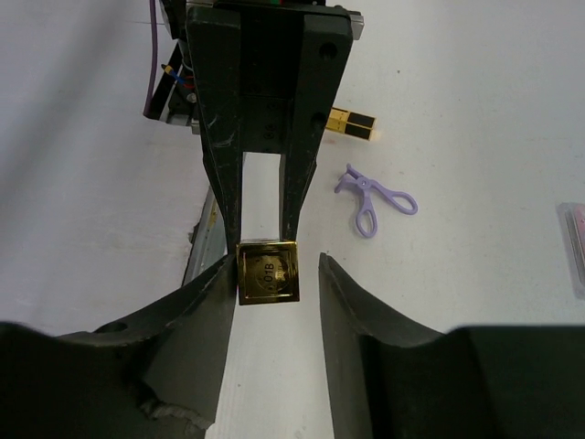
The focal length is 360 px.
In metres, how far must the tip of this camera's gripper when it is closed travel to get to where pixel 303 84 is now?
0.08

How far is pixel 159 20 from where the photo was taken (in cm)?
62.2

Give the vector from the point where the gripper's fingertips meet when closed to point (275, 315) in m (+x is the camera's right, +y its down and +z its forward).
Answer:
(-0.011, 0.077, 0.217)

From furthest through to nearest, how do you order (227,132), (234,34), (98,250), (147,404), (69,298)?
(98,250), (69,298), (227,132), (234,34), (147,404)

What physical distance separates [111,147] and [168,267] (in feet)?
0.67

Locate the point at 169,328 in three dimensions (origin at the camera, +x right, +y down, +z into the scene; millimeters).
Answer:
(-26, 22, 75)

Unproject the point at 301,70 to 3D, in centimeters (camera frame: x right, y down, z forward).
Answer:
(0.4, -6.9, 15.9)

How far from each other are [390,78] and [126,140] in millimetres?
398

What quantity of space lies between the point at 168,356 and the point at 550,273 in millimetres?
446

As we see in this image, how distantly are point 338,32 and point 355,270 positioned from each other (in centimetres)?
27.9

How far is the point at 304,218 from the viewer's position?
42.4 centimetres

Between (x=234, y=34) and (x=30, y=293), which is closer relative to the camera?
(x=234, y=34)

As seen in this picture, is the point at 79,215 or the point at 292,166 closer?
the point at 292,166

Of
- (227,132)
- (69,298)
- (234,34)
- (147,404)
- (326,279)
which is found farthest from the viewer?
(69,298)

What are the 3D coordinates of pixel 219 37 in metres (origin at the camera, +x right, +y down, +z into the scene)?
(-0.030, -0.077, 0.147)

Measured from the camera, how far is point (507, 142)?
1.587 feet

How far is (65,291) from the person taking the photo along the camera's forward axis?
1.240 ft

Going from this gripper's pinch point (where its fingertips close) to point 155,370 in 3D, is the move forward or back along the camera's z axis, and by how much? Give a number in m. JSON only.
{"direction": "back", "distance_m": 0.089}

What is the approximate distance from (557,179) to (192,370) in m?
0.53

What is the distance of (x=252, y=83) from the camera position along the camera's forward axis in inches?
7.26

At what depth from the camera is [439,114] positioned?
0.51 meters

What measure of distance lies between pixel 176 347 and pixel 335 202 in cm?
37.4

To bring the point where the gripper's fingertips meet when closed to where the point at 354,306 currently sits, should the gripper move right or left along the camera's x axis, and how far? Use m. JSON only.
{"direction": "right", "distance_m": 0.022}

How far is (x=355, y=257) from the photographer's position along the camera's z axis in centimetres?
39.9

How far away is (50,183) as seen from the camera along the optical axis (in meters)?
0.45

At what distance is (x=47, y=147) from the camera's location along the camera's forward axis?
0.48 metres
